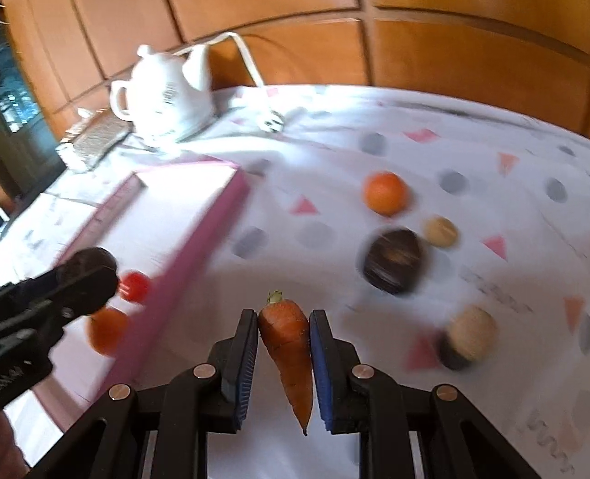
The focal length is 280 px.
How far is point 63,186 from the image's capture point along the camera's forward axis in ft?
1.737

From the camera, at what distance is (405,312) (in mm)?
182

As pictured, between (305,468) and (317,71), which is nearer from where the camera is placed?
(305,468)

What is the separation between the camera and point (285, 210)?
0.269 m

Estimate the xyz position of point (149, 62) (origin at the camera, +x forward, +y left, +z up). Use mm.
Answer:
(365, 245, 306)

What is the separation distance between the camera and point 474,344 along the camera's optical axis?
13.3 cm

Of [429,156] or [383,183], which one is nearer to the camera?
[383,183]

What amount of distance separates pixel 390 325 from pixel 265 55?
483 millimetres

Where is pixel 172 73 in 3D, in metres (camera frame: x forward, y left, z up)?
(0.375, 0.199, 0.276)

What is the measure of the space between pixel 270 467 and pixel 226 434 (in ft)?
0.116

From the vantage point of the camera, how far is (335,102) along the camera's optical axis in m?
0.411

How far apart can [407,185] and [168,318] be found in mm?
254

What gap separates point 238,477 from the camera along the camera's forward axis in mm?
119

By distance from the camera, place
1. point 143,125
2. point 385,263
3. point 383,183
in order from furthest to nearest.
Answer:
point 143,125 > point 383,183 > point 385,263

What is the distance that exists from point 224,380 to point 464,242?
219 millimetres

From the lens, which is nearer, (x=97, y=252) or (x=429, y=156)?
(x=97, y=252)

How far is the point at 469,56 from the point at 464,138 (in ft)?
0.530

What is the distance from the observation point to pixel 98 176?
0.479 meters

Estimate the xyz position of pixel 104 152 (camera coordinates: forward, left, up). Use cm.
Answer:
(55.3, 46.4, 21.6)

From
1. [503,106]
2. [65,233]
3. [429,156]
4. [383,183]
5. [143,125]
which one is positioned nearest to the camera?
[383,183]

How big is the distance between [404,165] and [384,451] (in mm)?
288

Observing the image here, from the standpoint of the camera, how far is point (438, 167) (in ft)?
0.894

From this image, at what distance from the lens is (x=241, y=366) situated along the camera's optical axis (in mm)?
85
